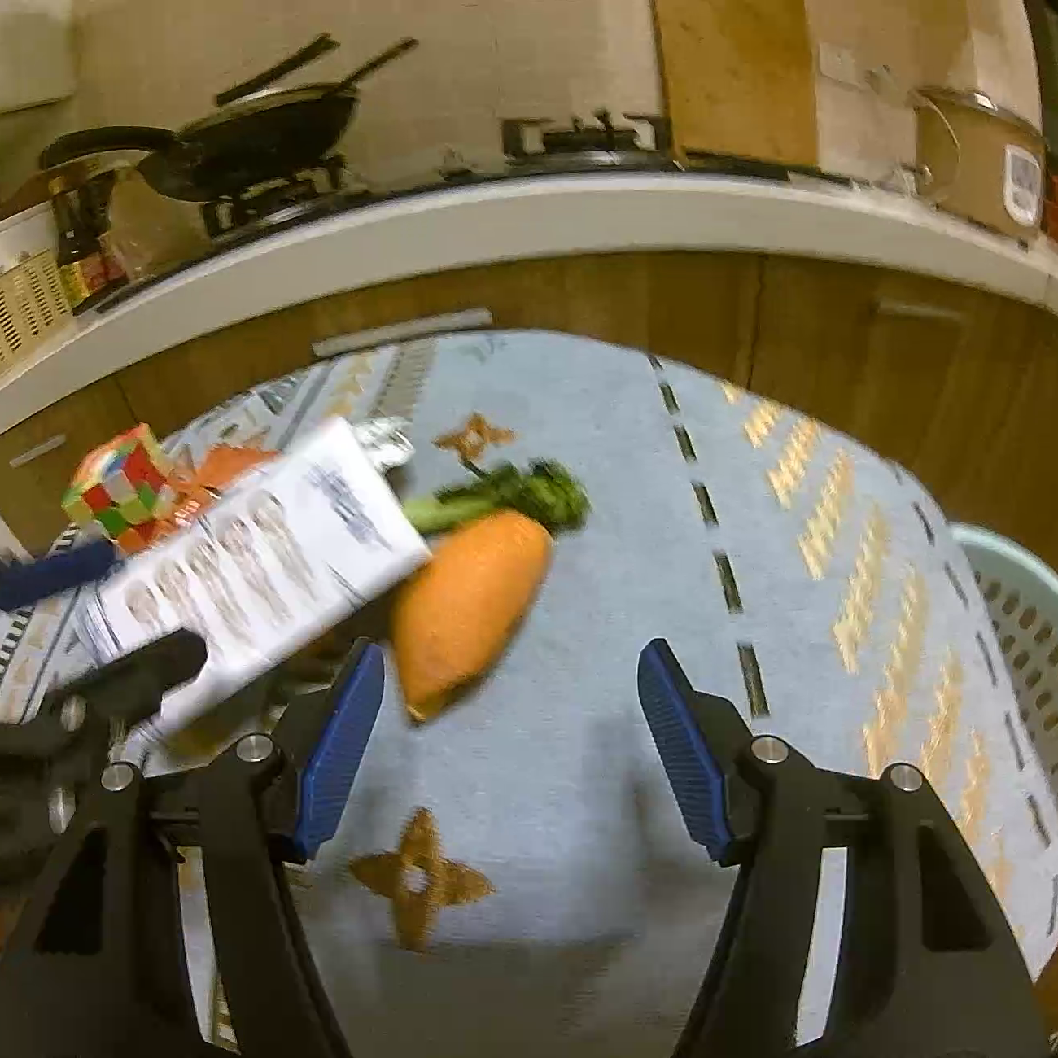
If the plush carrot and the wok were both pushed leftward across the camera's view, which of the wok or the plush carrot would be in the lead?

The wok.

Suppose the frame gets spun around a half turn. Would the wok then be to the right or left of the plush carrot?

Right.

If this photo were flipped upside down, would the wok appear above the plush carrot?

No.

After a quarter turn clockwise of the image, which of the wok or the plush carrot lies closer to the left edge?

The plush carrot.

